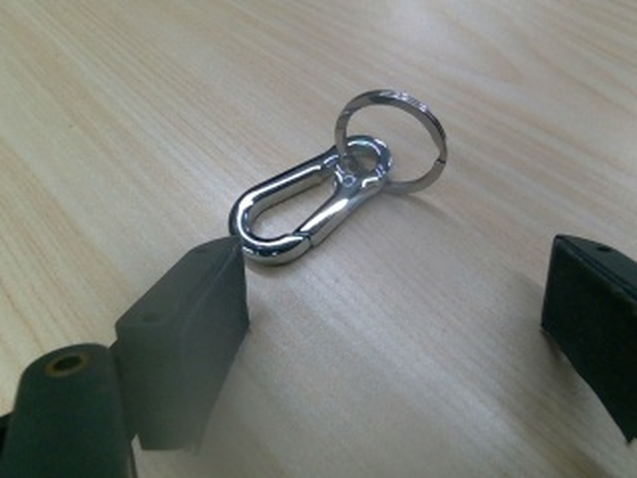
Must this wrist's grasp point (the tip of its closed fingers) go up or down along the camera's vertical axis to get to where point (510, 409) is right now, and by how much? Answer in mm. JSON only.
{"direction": "down", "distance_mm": 29}

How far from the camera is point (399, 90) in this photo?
14.2cm

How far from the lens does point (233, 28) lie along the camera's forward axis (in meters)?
0.164

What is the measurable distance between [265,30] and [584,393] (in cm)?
15.4

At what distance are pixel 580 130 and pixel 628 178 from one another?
21 mm

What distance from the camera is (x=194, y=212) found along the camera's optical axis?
0.409 feet

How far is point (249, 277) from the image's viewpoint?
11.3 centimetres

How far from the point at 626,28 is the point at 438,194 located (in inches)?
4.19

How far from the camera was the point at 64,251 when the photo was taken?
0.400 ft

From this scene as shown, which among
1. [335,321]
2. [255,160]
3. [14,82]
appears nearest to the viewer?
[335,321]

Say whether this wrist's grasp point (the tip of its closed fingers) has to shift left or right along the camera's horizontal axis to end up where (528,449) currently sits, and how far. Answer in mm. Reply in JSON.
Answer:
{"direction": "right", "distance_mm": 26}

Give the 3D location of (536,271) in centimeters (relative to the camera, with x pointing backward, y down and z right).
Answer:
(-10.7, 0.9, 5.6)

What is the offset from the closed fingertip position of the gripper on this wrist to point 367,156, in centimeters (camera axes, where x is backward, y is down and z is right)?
(-1.3, -3.2, -0.5)

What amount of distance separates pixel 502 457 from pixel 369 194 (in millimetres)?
71

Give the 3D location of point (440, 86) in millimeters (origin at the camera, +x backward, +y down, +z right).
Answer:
(-142, -51, 41)

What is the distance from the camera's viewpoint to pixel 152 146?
13.8 centimetres

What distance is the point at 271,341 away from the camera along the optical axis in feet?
0.343

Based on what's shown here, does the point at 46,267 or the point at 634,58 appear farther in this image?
the point at 634,58

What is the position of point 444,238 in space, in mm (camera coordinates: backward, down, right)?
(-114, 0, 34)

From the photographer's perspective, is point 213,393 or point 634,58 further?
point 634,58

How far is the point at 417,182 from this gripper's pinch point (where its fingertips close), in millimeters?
27

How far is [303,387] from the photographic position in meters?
0.099

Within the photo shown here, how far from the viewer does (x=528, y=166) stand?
12.3cm

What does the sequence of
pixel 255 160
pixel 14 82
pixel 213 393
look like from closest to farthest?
pixel 213 393 < pixel 255 160 < pixel 14 82

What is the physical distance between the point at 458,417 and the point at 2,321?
11.2 centimetres

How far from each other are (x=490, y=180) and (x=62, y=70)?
0.492 ft
